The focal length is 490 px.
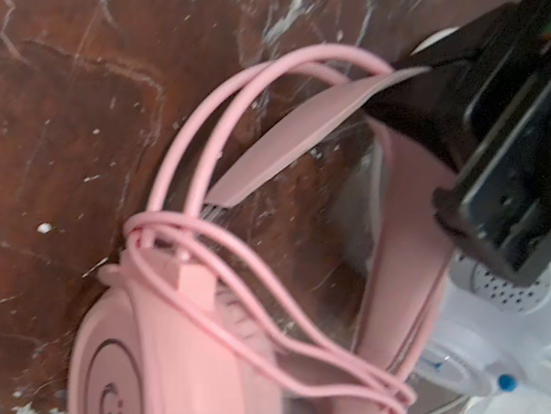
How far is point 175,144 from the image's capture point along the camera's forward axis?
22.3 cm

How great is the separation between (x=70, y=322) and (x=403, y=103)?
169mm

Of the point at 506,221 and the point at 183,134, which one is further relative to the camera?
the point at 183,134

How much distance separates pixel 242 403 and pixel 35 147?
119mm

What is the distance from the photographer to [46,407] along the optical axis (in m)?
0.206

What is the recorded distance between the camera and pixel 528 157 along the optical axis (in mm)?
196

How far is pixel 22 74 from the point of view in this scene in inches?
6.79

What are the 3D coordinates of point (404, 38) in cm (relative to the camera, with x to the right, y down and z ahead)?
(7.1, -9.4, 34.8)

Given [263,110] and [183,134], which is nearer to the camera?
[183,134]

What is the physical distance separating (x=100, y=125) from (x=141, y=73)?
2.8cm

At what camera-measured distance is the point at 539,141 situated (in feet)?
0.643

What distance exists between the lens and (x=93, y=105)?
197 mm

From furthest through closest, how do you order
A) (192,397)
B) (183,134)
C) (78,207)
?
(183,134) → (78,207) → (192,397)

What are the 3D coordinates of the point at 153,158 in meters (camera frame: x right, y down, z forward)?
(-0.057, -0.021, 0.225)

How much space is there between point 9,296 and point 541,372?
0.319 meters

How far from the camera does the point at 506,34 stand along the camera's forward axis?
20.7cm

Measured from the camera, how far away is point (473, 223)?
0.192m

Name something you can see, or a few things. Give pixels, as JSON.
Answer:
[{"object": "thin pink cable", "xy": [153, 223]}]
